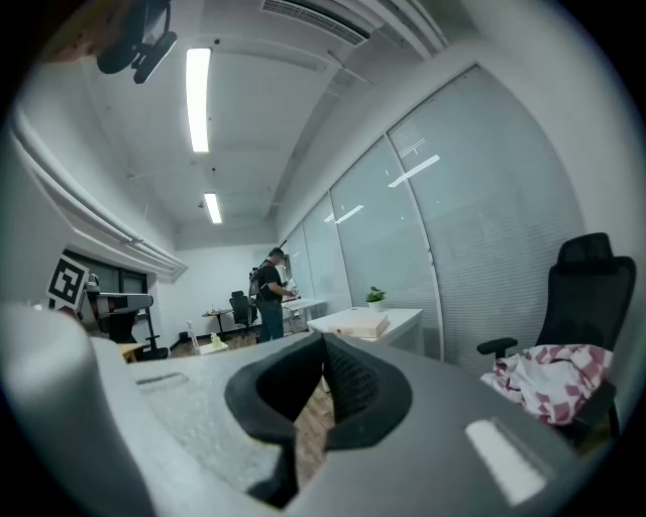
lens-to-surface at (430, 174) distance: 1.0 m
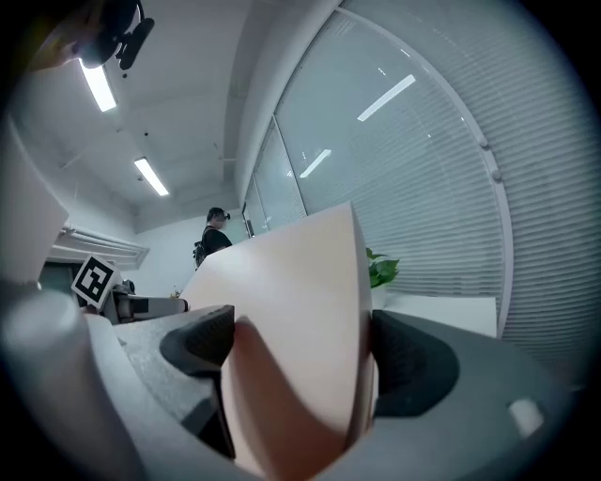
lens-to-surface at (200, 171) distance: 3.0 m
